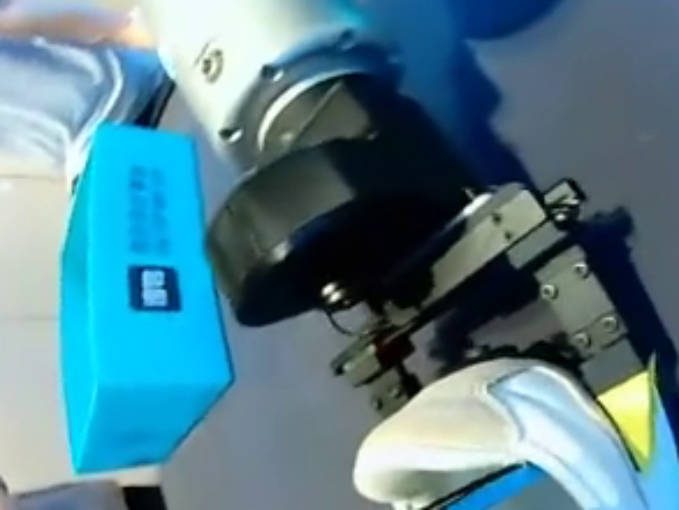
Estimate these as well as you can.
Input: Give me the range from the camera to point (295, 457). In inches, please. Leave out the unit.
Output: 14.7
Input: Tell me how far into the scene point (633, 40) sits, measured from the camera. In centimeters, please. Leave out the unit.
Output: 20.0
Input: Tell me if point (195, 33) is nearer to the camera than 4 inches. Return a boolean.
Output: false
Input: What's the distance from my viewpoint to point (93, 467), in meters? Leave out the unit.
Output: 0.544
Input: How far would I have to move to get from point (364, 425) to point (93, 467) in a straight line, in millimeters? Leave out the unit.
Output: 442
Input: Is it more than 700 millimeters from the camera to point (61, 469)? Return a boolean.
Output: true
